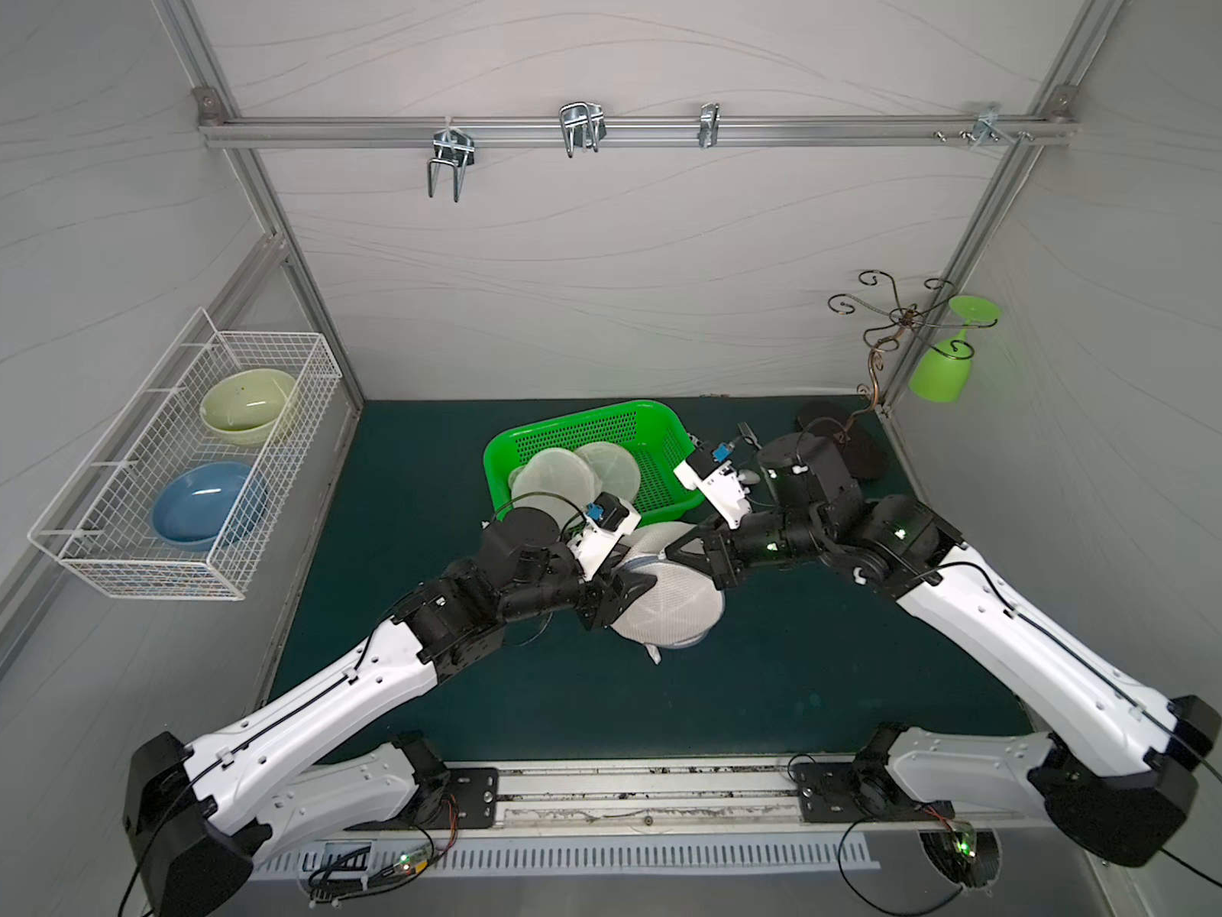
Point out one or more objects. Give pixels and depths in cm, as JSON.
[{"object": "metal cup holder stand", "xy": [910, 316], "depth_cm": 91.8}, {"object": "green plastic wine glass", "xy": [943, 374], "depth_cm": 96.6}, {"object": "blue ceramic bowl", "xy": [189, 510], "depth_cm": 65.6}]
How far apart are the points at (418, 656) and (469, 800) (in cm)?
38.7
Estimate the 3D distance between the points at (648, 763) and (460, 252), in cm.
88.6
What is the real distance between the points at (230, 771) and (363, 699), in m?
0.10
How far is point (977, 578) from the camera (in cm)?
45.1
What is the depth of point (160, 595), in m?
0.60
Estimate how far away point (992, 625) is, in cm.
43.3
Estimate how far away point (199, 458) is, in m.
0.72
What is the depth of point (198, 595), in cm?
60.3
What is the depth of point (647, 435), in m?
1.12
